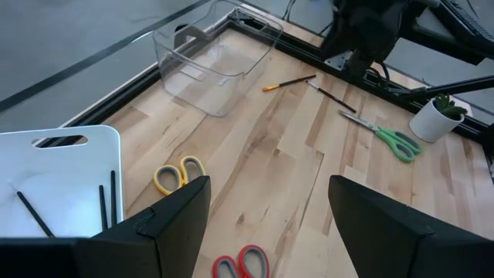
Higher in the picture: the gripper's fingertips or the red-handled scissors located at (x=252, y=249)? the gripper's fingertips
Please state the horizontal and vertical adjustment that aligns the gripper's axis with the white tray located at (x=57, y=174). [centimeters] 27.5 cm left / 10.3 cm down
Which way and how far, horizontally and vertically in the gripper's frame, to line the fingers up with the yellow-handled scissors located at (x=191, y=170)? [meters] 0.102 m left / 0.121 m down
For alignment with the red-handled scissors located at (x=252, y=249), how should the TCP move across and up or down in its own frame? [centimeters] 0.6 cm left / 19.5 cm down
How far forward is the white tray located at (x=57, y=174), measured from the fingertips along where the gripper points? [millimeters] about 207 mm
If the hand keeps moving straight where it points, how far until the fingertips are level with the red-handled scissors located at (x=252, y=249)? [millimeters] about 169 mm
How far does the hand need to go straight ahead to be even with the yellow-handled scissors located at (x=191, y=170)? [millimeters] about 257 mm
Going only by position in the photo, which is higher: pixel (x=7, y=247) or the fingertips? the fingertips
